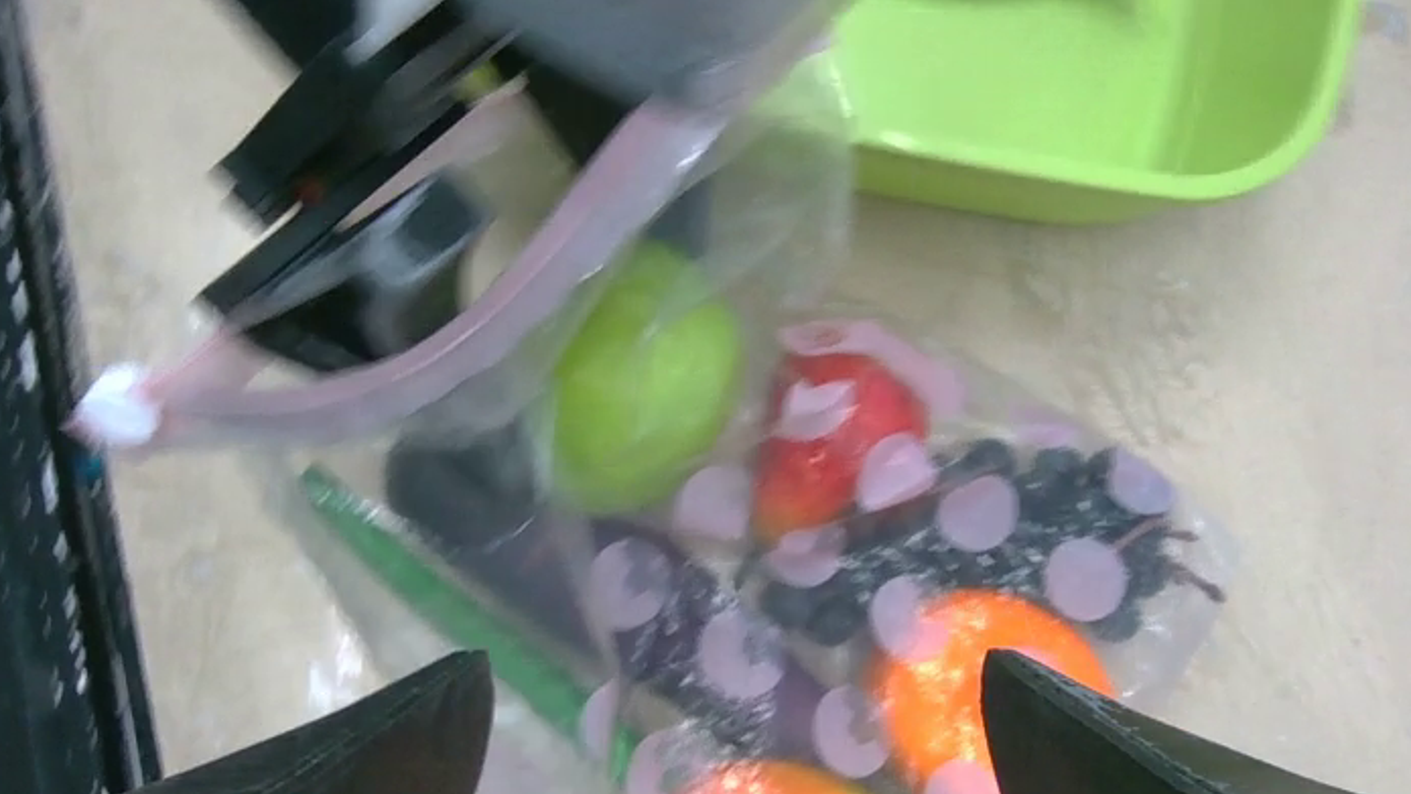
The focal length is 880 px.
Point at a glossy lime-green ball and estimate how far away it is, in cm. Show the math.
Position in the image: (652, 362)
Endpoints: (577, 504), (702, 288)
Size in pixels = √((702 - 577)² + (504 - 288)²) = 250 px
Physical size ≈ 6.8 cm
Depth = focal length · physical size / size in pixels = 880 · 6.8 / 250 = 23.9 cm
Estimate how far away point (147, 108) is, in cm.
33.6
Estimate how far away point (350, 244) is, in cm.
14.6
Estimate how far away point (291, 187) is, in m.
0.173
